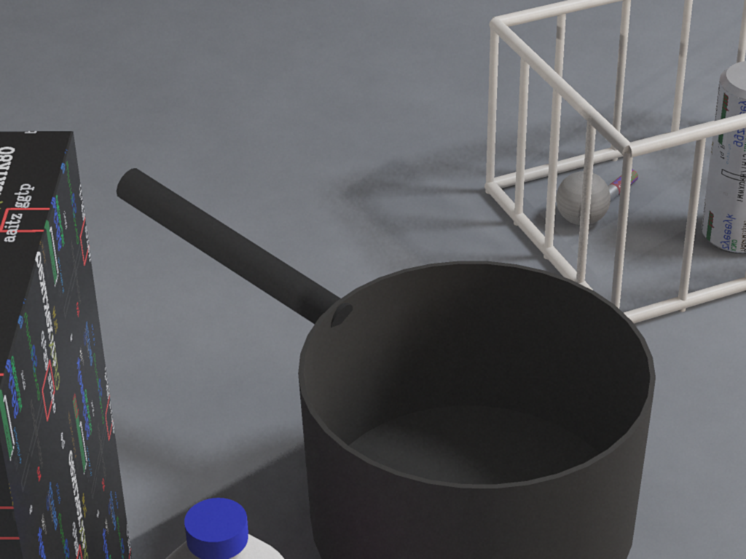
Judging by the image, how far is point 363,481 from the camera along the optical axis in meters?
0.925

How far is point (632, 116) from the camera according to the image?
4.618 ft

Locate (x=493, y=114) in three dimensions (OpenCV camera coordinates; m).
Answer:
(0.089, -0.121, 1.278)

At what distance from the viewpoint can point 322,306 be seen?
102.4 cm

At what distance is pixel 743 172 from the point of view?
1208mm

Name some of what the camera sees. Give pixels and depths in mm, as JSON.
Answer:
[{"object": "pot", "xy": [454, 403], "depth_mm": 1116}]

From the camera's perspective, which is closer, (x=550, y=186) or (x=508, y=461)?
(x=508, y=461)

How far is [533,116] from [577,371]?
39.2 cm

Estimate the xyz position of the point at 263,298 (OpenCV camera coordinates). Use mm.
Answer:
(-77, 13, 1219)

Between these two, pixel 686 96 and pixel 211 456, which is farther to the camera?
pixel 686 96

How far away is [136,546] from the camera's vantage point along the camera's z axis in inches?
40.40

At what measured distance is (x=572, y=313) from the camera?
3.436 feet

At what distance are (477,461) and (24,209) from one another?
40.9cm

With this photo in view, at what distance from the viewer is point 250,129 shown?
1400 mm

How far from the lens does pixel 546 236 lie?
1240 millimetres

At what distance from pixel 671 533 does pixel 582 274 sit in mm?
238

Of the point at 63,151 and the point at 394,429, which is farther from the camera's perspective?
the point at 394,429

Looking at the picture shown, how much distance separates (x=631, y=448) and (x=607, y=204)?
364 millimetres
